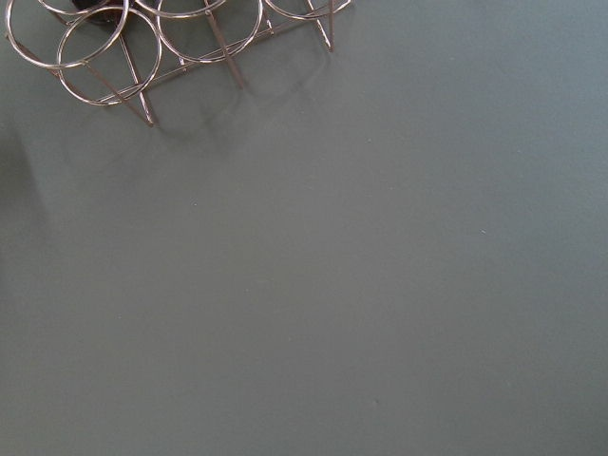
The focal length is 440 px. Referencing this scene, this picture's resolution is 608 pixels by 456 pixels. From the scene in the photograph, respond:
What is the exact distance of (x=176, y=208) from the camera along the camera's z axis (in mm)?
404

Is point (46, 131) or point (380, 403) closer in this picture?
point (380, 403)

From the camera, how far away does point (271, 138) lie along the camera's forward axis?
1.333 feet

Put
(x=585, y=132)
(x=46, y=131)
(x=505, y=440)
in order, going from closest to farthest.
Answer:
(x=505, y=440), (x=585, y=132), (x=46, y=131)

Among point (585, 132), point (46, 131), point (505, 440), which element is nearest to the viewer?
point (505, 440)

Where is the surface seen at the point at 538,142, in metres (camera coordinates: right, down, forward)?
(0.206, -0.077, 0.389)

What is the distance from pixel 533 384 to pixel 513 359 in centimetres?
2.5

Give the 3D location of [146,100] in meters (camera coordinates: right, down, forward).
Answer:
(-0.150, -0.124, 0.421)

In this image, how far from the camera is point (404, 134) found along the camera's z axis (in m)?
0.40

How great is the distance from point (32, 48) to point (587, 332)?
57.5 cm

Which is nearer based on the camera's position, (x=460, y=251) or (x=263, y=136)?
(x=460, y=251)

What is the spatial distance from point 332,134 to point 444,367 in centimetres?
22.4

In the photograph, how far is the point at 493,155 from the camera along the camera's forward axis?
1.279 ft

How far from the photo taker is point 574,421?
14.05 inches

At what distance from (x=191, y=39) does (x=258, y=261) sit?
0.739 ft

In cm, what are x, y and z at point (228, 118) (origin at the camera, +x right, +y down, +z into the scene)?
(-7.1, -10.5, 41.2)

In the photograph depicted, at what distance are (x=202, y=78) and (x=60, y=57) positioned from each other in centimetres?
14.6

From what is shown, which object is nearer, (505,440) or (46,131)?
(505,440)

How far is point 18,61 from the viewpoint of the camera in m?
0.44

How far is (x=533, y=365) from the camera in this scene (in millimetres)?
365

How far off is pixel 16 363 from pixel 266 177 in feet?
0.92

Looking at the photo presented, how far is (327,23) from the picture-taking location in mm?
418

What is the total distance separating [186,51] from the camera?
425 millimetres
